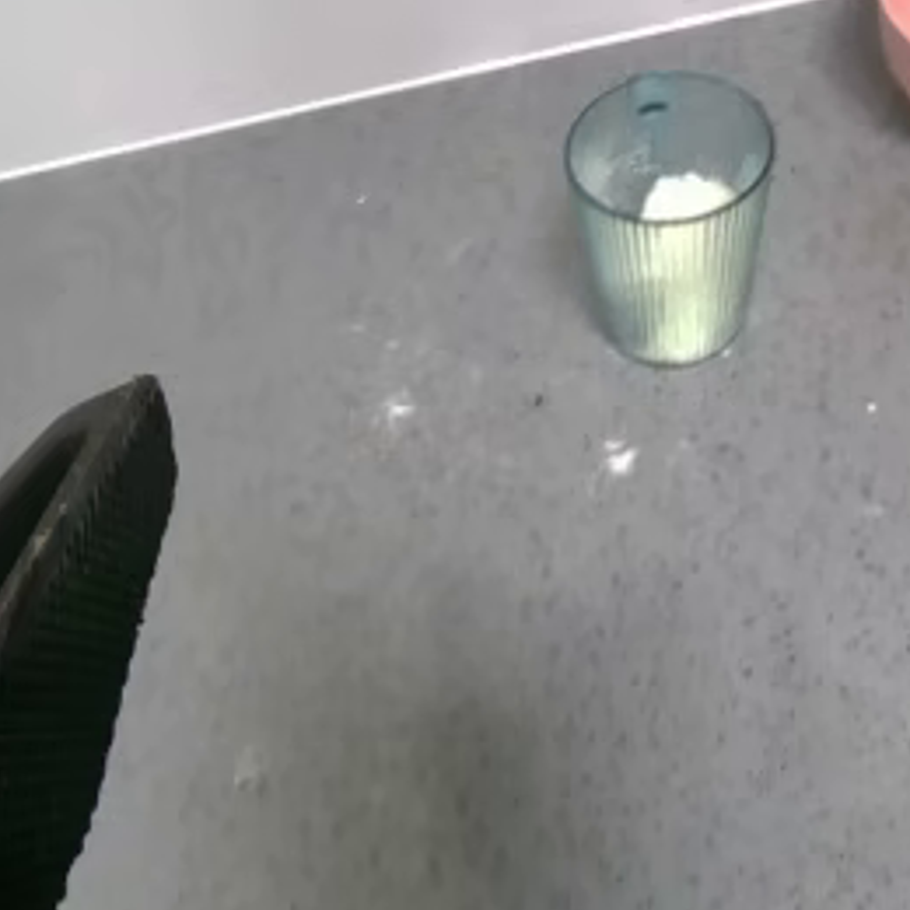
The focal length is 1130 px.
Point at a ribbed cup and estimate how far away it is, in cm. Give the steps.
Position in the image: (673, 138)
Endpoints: (670, 75), (670, 365)
Span in pixels = 365 − 75 = 290 px
Real span ≈ 12.6 cm
Distance from the camera = focal length × real span ÷ span in pixels = 1130 × 12.6 ÷ 290 = 49.1 cm
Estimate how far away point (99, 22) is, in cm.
60.3
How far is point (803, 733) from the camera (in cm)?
43.7
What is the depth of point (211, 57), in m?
0.63
